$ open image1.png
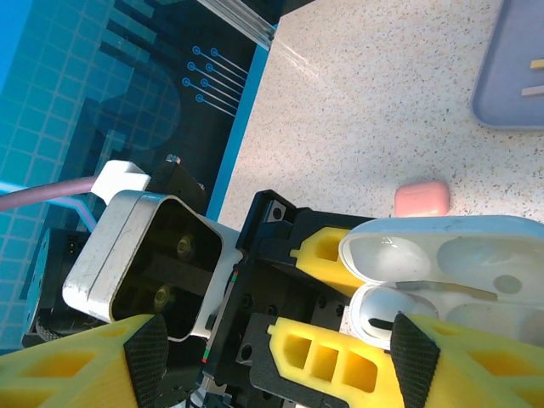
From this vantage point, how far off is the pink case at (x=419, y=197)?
0.368 meters
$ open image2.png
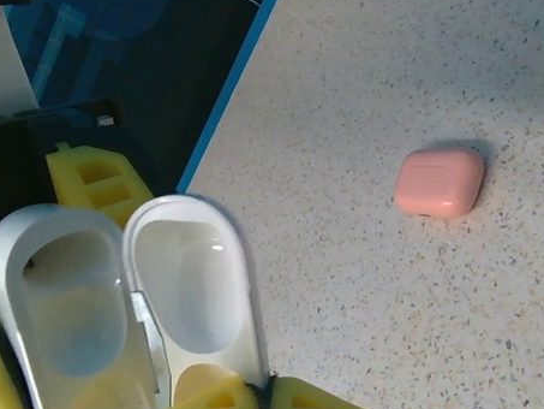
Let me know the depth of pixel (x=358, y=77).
0.442 meters
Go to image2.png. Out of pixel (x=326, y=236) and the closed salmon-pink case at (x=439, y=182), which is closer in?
the closed salmon-pink case at (x=439, y=182)
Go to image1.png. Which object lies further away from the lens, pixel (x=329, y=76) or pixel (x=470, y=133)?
pixel (x=329, y=76)
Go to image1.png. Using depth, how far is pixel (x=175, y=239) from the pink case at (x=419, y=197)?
0.324 meters
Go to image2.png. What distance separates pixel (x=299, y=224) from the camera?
0.435 meters
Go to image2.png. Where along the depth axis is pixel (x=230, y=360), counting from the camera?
0.081 meters
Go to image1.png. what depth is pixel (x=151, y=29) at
0.657 meters
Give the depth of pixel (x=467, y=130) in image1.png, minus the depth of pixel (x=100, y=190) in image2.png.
0.250 meters
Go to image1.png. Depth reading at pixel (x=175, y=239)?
0.111 meters
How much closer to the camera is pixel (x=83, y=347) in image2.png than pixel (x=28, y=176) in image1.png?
0.473 meters
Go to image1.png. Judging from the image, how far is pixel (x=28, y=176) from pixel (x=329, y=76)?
0.544 meters
